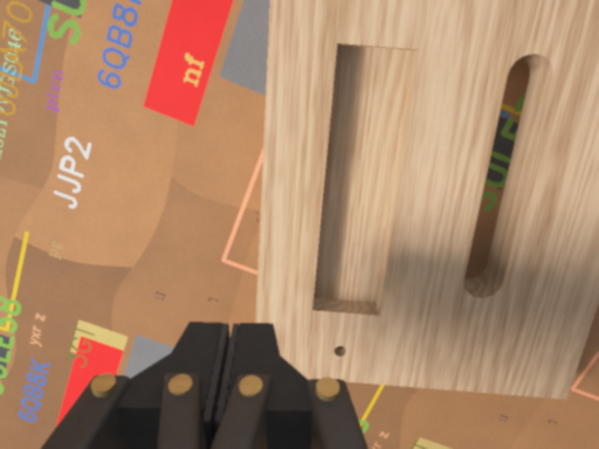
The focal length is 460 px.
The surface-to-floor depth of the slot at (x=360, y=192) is 1.0 cm.
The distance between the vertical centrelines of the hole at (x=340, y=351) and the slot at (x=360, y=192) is 6.0 cm.
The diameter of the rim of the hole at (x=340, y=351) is 0.5 cm.
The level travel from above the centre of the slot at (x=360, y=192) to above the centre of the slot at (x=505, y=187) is 4.6 cm.
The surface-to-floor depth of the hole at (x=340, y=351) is 0.5 cm.
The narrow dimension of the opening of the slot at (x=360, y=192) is 2.4 cm.
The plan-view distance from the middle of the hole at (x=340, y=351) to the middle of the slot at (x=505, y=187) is 8.0 cm.
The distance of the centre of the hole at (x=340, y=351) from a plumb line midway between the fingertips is 4.5 cm.
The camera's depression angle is 71°.
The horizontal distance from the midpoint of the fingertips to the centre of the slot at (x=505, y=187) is 8.5 cm.
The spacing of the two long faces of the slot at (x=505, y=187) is 1.3 cm.
